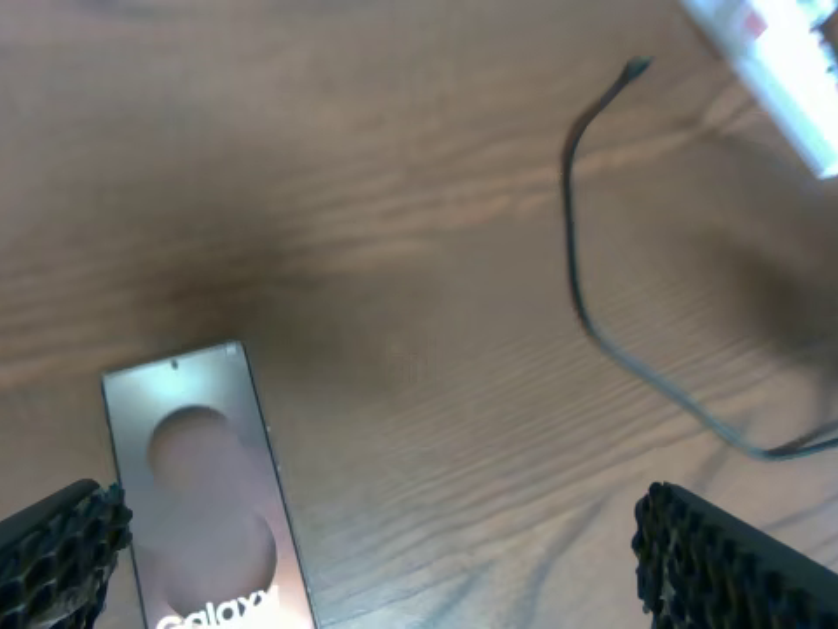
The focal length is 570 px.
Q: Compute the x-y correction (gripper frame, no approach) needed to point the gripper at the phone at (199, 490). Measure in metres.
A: 0.092 m left, 0.135 m down
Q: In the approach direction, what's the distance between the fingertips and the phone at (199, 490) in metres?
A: about 0.149 m
